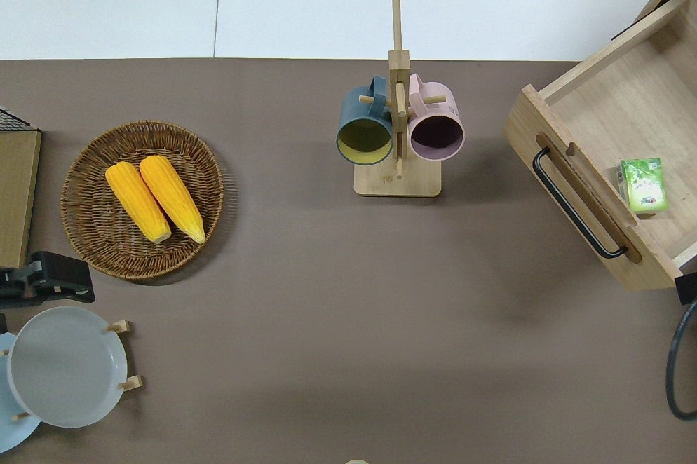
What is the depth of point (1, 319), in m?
0.51
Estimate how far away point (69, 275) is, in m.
0.45
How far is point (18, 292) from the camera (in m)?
0.43
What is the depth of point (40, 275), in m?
0.42
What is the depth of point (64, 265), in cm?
44.7
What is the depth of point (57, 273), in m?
0.43
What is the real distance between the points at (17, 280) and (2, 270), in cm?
1.4
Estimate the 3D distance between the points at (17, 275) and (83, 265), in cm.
5.5
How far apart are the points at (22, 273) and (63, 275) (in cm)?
2.9
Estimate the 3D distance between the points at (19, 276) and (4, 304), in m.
0.03
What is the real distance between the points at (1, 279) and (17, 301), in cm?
3.4
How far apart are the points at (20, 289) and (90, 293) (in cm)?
7.6
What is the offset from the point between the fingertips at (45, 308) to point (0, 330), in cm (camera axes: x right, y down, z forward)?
-3.5, 2.1, -1.5
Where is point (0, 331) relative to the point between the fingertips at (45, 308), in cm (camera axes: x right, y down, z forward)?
-3.4, 2.2, -1.6
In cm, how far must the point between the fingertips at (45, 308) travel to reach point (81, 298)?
5.3
